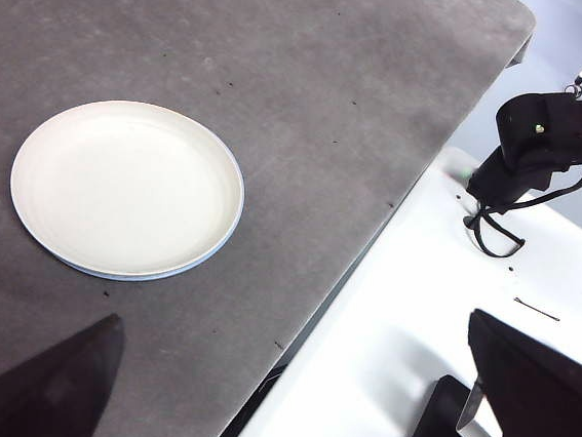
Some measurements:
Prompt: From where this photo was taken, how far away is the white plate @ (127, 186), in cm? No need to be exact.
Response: Estimated at 47 centimetres.

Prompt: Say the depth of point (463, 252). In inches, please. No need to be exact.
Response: Approximately 21 inches.

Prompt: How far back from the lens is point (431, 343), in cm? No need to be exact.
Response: 47 centimetres.

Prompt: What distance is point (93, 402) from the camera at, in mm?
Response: That's 108 millimetres.

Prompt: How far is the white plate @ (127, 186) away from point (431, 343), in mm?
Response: Straight line: 342 millimetres.

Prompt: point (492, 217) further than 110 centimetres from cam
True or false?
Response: false

